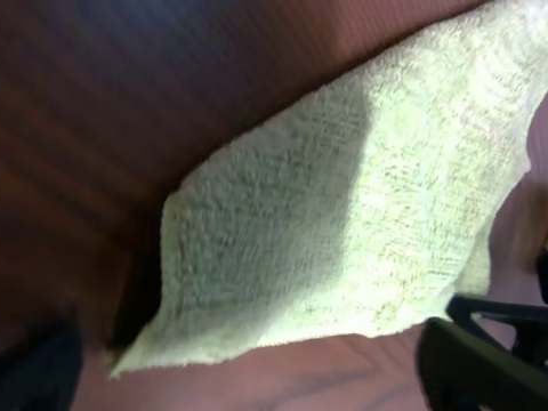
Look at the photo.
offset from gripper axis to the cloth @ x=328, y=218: right: 3.2 centimeters / up: 1.0 centimeters
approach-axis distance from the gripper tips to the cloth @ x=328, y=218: 4.6 centimeters
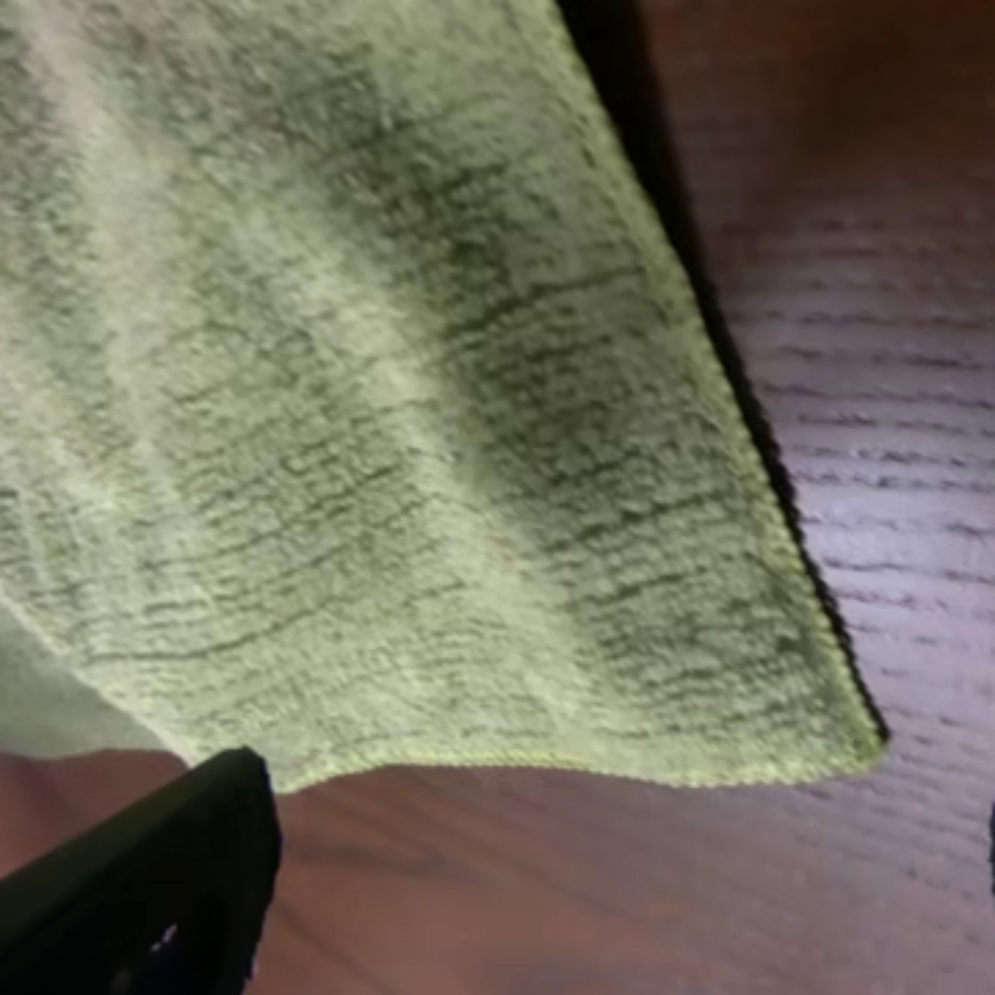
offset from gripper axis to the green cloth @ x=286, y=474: left: 5.1 centimeters / up: 1.8 centimeters
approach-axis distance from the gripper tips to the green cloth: 5.2 centimeters
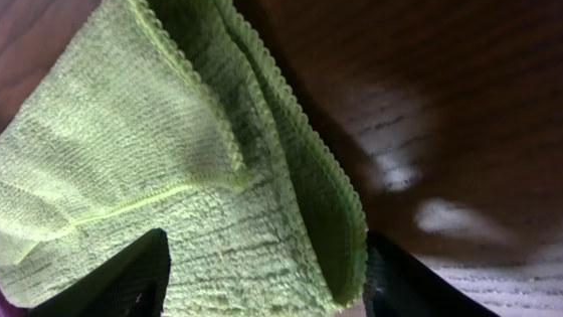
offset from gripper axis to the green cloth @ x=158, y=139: left: 3.4 centimeters / up: 2.5 centimeters
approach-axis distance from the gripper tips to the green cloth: 2.6 centimeters
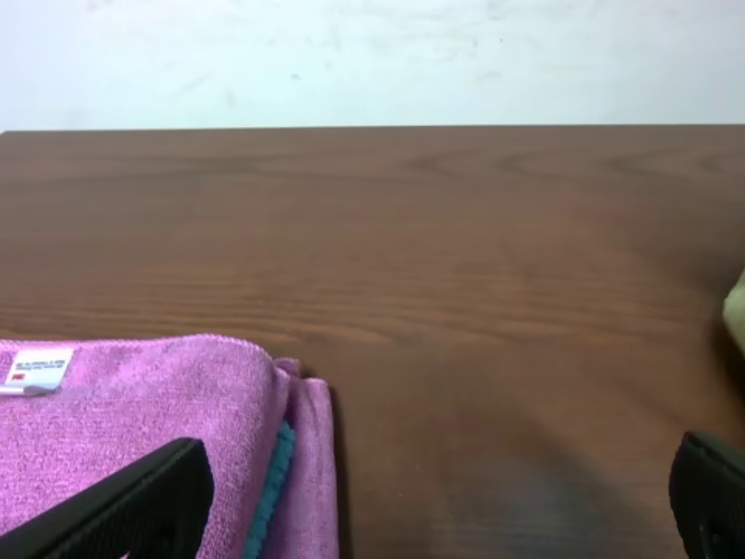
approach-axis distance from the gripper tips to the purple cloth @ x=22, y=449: 6.0 centimeters
